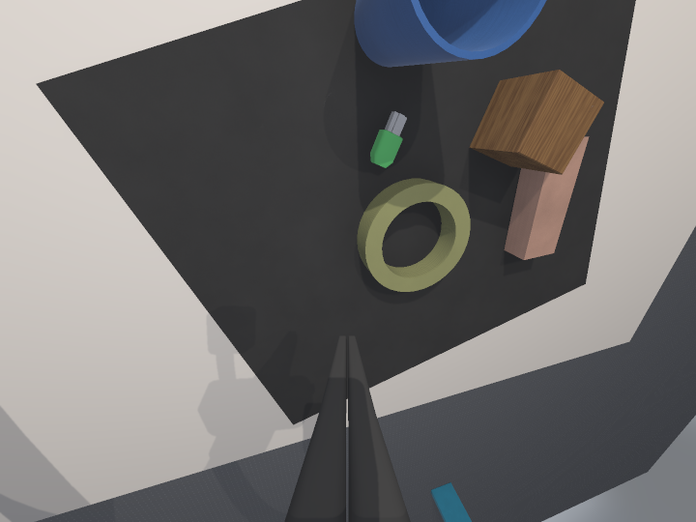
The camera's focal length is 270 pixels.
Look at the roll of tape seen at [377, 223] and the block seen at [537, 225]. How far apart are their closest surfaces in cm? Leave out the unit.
7
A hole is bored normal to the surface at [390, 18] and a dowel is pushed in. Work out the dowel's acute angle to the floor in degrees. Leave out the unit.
7
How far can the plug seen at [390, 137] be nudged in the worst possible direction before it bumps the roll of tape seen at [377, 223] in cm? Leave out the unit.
2
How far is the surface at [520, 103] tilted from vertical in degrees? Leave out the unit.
0
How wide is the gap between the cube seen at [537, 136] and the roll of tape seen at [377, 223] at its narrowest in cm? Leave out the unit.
4
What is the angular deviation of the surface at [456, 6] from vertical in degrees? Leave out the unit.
7
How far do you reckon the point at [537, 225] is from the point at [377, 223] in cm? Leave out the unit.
18
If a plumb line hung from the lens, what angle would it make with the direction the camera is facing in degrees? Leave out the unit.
31
